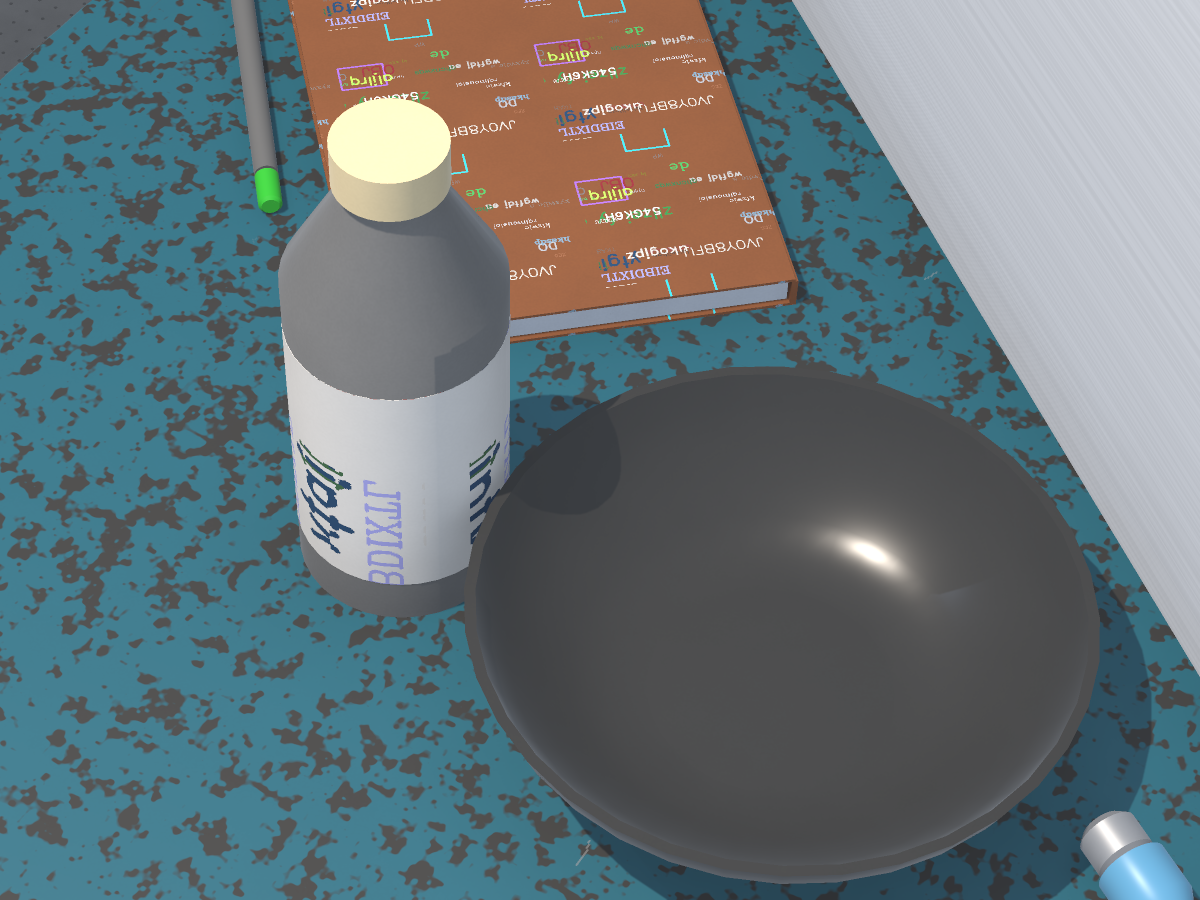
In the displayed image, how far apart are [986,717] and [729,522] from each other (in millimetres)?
95

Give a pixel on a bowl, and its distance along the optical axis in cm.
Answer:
(781, 623), 78.3 cm

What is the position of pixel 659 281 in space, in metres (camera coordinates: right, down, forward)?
(0.018, -0.051, 0.855)

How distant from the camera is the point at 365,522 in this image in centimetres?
75.5

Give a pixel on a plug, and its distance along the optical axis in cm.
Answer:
(1131,861), 71.9 cm

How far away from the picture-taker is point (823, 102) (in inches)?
36.43

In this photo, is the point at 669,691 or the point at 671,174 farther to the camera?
the point at 671,174

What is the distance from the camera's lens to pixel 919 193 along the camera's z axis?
2.920ft

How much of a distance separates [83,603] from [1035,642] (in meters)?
0.262

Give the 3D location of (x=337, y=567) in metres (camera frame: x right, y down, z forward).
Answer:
(-0.072, 0.032, 0.776)

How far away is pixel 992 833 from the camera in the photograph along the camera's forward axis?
29.33 inches

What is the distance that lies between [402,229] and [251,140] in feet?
0.721

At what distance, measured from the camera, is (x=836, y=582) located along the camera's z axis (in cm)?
79.2

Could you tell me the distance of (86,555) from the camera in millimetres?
796

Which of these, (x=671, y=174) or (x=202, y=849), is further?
(x=671, y=174)

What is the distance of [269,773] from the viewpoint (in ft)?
2.463

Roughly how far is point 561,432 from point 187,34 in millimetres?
246

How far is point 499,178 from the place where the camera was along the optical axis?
882 mm
